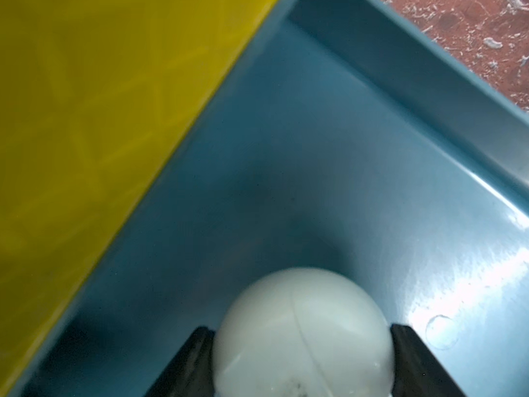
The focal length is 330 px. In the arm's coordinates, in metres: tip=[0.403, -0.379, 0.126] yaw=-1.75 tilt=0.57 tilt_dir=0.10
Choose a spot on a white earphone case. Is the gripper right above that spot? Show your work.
White earphone case: pixel (302, 364)
Where the gripper would land: (301, 338)
Offset right in the image ≈ 0.002 m
Offset up in the image ≈ -0.001 m
Image right, in the arm's axes = (cos(yaw), sin(yaw)) = (cos(-1.75), sin(-1.75)) = (-0.178, -0.984)
Image up, in the arm's axes = (-sin(yaw), cos(yaw)) = (0.984, -0.178)
Move = offset right × image right + offset up × image up = 0.002 × (-0.178, -0.984) + (-0.001) × (0.984, -0.178) = (-0.001, -0.002) m
Goal = tip + move = (0.403, -0.379) + (-0.001, -0.002) = (0.402, -0.381) m
Length of the move = √((-0.001)² + (-0.002)²) = 0.002 m
Lined up (within 0.02 m)? 0.002 < 0.02, so yes
